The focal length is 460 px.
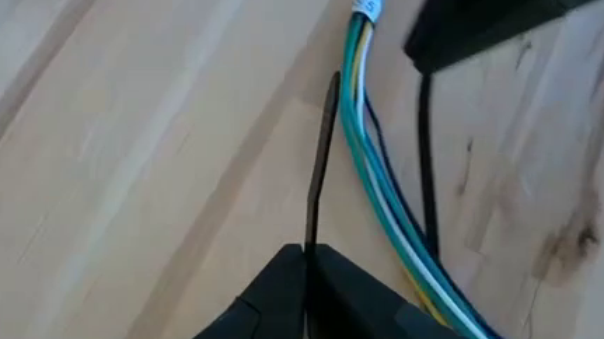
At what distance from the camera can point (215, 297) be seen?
6.84 inches

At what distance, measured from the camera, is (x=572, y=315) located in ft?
0.541

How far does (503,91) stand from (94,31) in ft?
0.637

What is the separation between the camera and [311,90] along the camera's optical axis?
0.204 meters

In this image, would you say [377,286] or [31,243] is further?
[31,243]

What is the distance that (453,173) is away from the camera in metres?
0.186

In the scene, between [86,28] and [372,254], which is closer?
[372,254]

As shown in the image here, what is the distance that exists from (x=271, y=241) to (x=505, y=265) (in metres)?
0.088

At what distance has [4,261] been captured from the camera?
18.3 cm

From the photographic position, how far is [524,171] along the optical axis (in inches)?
7.27

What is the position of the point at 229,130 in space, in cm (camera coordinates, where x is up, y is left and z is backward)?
(1.7, 3.3, -19.9)

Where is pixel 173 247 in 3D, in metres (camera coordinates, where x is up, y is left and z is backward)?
(-0.032, 0.053, -0.182)

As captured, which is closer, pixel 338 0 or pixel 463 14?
pixel 463 14

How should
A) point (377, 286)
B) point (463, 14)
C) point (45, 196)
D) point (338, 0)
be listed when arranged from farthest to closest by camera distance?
point (338, 0), point (45, 196), point (463, 14), point (377, 286)

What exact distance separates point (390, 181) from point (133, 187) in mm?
109

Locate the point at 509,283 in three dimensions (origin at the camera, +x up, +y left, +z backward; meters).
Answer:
(-0.042, -0.075, -0.170)

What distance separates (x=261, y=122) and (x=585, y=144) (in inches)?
5.12

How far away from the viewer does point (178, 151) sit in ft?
0.646

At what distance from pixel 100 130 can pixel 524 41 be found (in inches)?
7.57

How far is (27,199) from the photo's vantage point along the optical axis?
0.193 metres

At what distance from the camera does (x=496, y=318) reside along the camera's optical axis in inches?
6.54

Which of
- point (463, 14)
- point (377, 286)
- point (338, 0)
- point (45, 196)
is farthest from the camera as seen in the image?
point (338, 0)

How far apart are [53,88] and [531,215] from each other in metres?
0.218
